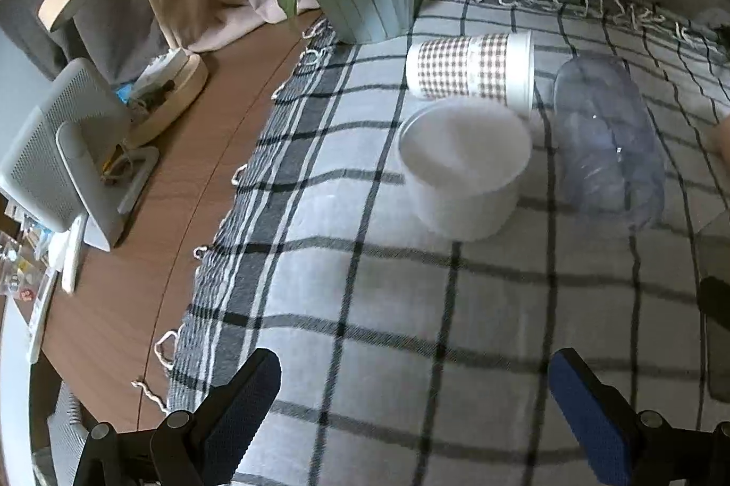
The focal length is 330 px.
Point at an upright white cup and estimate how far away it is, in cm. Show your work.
Location: (466, 169)
Edges: (402, 169), (525, 169)
Apparent size = 525 - 402 = 123 px
Actual size ≈ 5.8 cm
Distance = focal length × actual size / apparent size = 330 × 5.8 / 123 = 15.6 cm
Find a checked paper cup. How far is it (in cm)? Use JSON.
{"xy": [471, 65], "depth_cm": 19.5}
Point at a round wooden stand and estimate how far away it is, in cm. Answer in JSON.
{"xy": [181, 102], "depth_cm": 31.2}
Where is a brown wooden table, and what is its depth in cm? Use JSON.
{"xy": [152, 238], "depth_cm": 24.7}
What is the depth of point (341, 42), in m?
0.319
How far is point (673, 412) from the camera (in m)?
0.136
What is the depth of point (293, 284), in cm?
20.0
